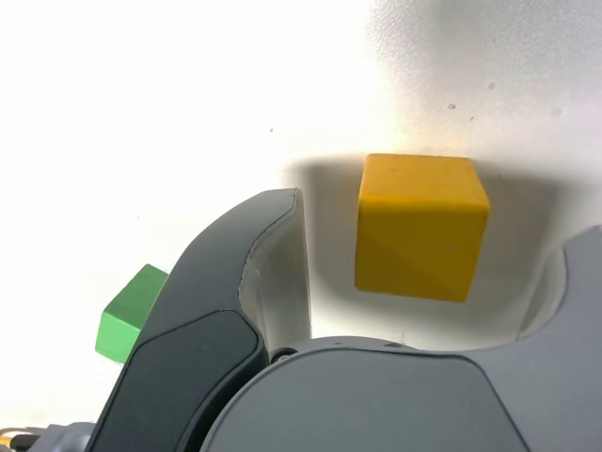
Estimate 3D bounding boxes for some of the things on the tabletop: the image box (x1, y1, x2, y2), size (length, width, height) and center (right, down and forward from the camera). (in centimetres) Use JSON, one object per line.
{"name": "yellow cube", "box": [355, 154, 490, 301], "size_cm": [3.8, 3.6, 4.8], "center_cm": [4.1, -0.3, 13.5]}

